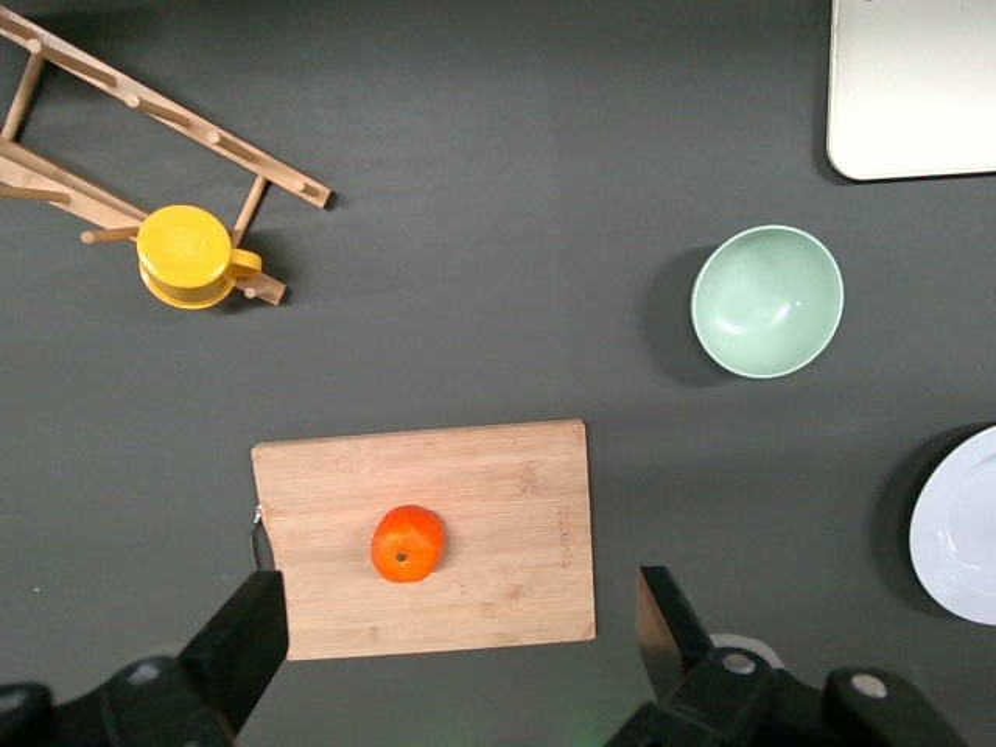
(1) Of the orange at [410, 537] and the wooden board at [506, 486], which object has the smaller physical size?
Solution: The orange
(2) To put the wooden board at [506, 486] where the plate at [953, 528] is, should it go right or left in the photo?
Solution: Right
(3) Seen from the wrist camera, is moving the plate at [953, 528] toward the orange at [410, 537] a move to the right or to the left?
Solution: Left
